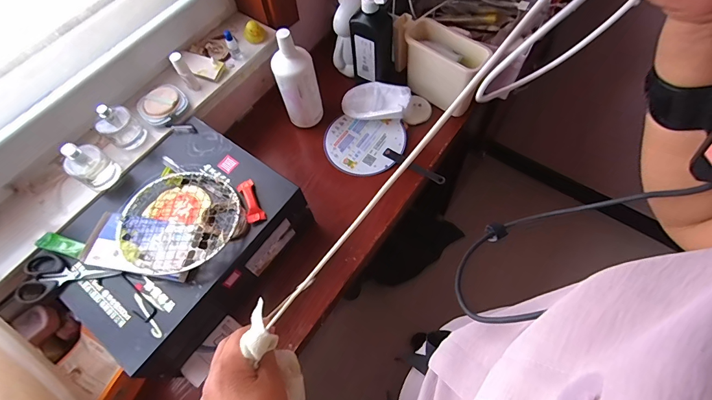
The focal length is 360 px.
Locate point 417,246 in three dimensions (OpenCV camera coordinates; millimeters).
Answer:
(236, 177, 1389)

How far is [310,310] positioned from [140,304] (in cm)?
23.3

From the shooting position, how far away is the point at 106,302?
1.544 feet

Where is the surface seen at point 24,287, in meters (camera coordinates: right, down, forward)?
(-0.444, 0.117, 0.482)

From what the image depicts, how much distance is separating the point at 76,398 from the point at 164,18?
22.52 inches

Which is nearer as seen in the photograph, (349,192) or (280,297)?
(280,297)

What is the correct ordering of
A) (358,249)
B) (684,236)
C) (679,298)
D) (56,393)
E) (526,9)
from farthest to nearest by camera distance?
(526,9) > (358,249) > (56,393) > (684,236) > (679,298)

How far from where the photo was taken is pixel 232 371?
317 mm

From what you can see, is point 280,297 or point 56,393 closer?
point 56,393

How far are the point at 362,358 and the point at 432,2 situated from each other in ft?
3.405

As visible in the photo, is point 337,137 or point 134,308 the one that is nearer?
point 134,308

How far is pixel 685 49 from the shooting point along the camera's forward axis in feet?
0.678

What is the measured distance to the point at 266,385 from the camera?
32.3 centimetres

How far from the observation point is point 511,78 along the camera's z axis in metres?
0.678

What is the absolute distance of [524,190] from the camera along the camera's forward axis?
5.005ft

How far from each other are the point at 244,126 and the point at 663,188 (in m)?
0.684

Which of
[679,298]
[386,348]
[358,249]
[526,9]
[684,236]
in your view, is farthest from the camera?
[386,348]

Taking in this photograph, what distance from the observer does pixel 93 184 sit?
1.744ft

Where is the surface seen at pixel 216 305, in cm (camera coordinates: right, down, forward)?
(-20.8, 15.8, 53.7)

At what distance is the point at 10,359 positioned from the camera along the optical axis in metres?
0.410

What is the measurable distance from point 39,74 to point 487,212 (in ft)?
4.468

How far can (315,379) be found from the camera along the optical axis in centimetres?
111.0

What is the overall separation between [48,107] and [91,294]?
29.5cm
